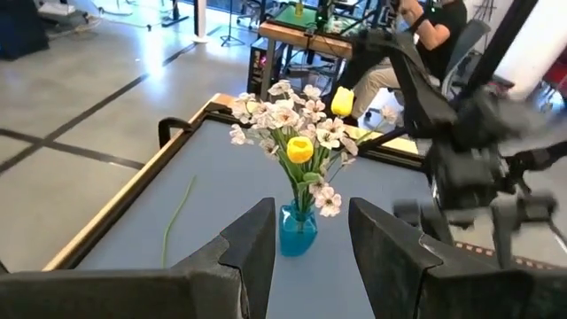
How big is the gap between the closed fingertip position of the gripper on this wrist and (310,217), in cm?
43.9

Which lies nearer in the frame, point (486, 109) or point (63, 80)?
point (486, 109)

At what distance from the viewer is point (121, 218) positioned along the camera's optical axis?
1.909ft

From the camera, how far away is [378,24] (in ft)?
7.511

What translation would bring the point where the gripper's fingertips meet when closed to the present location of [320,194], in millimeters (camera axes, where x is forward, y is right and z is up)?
(272, 35, -24)

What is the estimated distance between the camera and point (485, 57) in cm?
68.8

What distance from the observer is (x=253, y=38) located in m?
4.120

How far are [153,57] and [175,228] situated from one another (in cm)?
310.3

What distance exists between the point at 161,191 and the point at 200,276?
0.677m

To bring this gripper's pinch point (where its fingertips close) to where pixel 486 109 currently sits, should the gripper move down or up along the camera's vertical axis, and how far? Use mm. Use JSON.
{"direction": "up", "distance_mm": 83}

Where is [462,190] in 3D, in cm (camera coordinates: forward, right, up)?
(35.9, 22.1, -3.5)

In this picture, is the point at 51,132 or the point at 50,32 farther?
the point at 50,32

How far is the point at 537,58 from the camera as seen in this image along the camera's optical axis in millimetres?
3529

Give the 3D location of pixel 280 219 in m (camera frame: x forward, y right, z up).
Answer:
(0.560, -0.012, -0.111)

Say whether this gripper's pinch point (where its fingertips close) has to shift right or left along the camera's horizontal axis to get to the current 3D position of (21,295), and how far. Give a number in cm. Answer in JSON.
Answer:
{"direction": "left", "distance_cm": 4.4}

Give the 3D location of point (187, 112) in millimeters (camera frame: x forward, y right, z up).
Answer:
(2416, -836, 423)

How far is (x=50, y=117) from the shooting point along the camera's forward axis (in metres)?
2.042

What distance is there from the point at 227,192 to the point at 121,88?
2371 mm

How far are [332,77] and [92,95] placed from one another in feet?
7.454

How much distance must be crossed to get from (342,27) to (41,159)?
86.00 inches

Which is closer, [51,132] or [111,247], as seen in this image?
[111,247]

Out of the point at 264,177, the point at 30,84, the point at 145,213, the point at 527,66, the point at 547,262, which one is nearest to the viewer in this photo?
the point at 145,213

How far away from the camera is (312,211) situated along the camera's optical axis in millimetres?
523

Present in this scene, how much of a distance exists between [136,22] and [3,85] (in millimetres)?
2041

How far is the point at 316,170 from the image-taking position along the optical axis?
41.9 centimetres

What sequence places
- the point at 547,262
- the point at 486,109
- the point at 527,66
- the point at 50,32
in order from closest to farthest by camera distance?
the point at 486,109, the point at 547,262, the point at 50,32, the point at 527,66

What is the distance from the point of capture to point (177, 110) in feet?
7.913
